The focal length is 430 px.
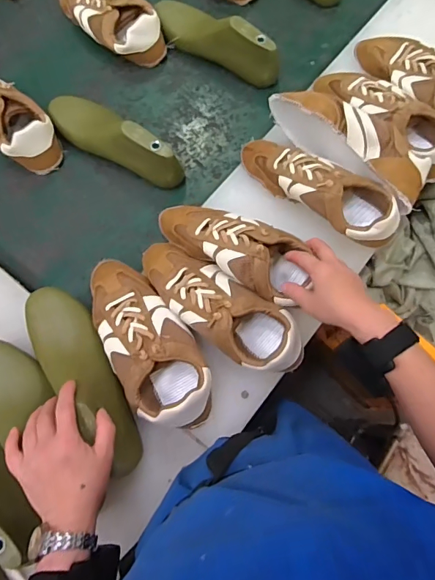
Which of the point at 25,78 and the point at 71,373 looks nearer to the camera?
the point at 71,373

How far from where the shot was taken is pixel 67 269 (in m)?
0.677

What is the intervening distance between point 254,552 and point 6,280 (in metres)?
0.522

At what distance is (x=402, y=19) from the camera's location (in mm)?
720

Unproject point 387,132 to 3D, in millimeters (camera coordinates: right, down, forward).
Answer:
(225, -210, 559)

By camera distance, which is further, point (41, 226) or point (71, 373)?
point (41, 226)

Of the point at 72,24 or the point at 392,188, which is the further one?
the point at 72,24

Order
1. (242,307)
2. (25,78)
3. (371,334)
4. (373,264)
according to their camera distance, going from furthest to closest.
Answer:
(25,78) > (373,264) > (242,307) > (371,334)

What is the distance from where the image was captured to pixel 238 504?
0.302m

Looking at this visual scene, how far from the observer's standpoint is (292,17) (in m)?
0.797

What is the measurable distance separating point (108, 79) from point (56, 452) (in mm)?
625

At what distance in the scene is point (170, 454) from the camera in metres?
0.559

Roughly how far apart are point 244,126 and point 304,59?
18.5cm

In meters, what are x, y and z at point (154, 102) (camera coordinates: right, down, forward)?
(-0.110, -0.329, 0.744)

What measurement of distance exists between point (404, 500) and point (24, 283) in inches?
22.36

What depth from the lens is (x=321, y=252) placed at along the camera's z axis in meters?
0.525

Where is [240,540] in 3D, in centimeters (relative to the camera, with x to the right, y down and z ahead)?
(1.4, 14.6, 26.0)

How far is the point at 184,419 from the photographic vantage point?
1.690 feet

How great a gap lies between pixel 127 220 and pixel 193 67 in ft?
1.020

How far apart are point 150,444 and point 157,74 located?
0.620 m

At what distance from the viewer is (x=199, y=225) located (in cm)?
57.1

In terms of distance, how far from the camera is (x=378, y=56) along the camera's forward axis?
2.219ft

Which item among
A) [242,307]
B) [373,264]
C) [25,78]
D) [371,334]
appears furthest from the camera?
[25,78]
